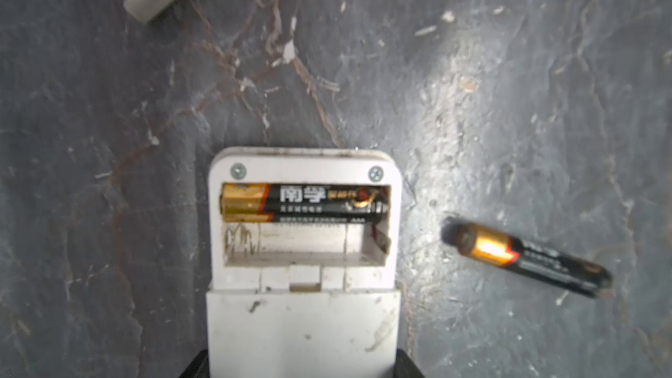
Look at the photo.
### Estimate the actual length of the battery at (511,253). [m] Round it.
0.05 m

